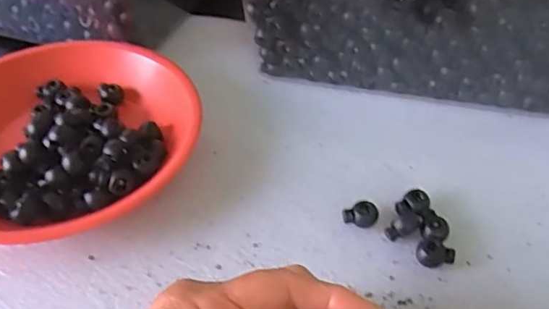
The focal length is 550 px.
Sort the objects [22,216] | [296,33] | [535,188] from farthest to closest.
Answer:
[296,33], [535,188], [22,216]

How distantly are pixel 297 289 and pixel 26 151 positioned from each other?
212 mm

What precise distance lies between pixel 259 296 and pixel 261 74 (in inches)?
9.98

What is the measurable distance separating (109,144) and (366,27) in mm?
199

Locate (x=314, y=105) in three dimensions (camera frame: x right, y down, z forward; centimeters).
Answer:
(3.2, -3.9, 43.2)

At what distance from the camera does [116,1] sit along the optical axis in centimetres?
43.0

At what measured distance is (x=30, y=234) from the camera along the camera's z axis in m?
0.329

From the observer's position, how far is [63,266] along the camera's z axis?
13.06 inches

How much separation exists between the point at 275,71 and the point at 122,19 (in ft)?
0.424

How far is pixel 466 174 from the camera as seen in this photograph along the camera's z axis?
38.2 centimetres

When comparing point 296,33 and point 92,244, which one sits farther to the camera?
point 296,33

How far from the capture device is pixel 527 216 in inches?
13.97

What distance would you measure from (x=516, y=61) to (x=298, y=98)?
164 millimetres

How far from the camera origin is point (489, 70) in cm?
40.3

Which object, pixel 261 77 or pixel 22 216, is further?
pixel 261 77

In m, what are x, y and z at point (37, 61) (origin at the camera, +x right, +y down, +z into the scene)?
(-0.186, -0.073, 0.433)

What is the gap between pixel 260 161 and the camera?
1.277 feet

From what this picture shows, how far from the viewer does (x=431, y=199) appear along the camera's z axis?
1.187ft

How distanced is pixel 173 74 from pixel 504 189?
24.9 cm

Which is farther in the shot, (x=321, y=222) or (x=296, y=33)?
(x=296, y=33)

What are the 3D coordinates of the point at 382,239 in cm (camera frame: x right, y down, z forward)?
(6.8, 5.4, 34.2)

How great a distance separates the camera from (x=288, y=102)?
1.422 ft

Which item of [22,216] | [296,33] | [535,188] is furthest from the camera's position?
[296,33]
